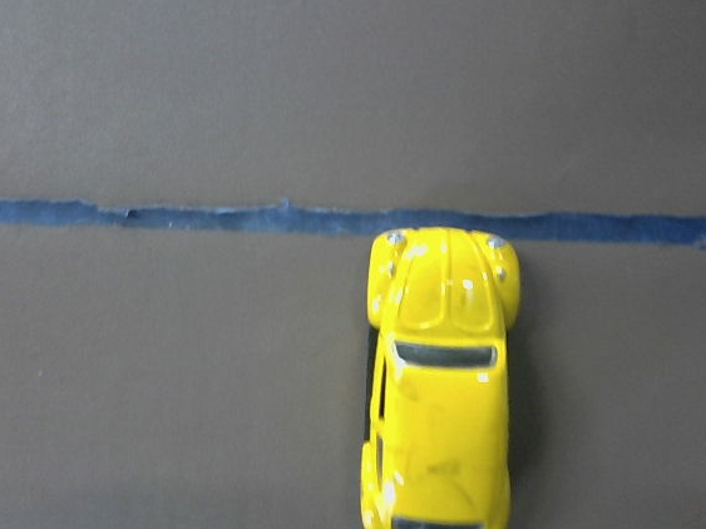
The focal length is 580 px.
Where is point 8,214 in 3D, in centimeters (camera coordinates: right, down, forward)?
(-11.9, -1.7, 20.5)

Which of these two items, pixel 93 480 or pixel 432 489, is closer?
pixel 432 489

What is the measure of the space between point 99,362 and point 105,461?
0.03 metres

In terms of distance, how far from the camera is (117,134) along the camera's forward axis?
0.665 feet

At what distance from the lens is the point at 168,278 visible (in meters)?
0.20

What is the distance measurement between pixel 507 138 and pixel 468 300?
62 millimetres

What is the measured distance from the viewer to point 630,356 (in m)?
0.19

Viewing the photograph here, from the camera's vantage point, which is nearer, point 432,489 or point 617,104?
point 432,489

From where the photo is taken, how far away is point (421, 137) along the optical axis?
196mm

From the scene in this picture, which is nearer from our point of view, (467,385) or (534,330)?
(467,385)

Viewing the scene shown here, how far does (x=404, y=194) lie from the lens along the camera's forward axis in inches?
7.73

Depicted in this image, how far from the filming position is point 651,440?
0.19 metres

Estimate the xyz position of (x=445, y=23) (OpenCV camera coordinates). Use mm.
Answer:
(31, -81, 196)

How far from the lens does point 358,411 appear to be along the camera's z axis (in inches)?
7.73

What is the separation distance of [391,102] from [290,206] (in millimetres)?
49

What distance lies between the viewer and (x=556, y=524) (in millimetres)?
192

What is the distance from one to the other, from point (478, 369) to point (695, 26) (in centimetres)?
13.8

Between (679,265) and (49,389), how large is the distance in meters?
0.22

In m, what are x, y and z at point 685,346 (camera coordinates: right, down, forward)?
(0.110, 0.027, 0.190)

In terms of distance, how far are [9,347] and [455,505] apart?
15.8 cm

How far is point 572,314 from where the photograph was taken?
0.632 feet
